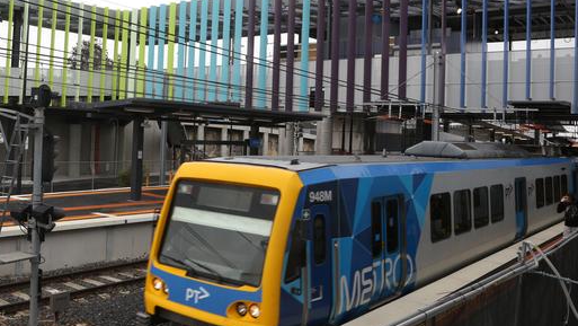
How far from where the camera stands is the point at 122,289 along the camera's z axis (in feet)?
40.8

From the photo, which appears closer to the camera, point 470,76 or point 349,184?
point 349,184

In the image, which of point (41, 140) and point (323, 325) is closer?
point (323, 325)

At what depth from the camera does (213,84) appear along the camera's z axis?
125ft

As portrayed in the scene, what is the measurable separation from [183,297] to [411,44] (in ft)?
103

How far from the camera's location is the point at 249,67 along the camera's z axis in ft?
120

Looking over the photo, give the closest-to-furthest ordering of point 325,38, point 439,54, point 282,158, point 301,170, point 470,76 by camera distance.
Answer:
point 301,170
point 282,158
point 439,54
point 470,76
point 325,38

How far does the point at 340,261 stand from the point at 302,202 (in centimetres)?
104

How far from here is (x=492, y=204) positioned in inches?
480

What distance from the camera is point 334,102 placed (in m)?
34.8

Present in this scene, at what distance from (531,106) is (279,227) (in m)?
25.0

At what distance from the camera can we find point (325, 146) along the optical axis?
1432 inches

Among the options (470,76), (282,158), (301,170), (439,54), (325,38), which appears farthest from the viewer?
(325,38)

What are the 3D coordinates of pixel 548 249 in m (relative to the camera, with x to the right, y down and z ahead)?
(3.87, 1.30, 8.70)

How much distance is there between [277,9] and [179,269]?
1217 inches

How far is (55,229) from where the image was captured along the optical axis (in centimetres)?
1399

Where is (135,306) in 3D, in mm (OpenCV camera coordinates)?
(-2989, 2791, 11058)

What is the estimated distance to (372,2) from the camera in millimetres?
33825

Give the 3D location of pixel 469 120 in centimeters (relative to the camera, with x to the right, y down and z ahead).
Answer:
(1123, -267, 3604)

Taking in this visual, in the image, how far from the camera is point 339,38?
120 ft

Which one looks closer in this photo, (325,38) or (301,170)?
(301,170)

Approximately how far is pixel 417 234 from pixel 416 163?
4.33 ft

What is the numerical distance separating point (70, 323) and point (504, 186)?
9.42 meters
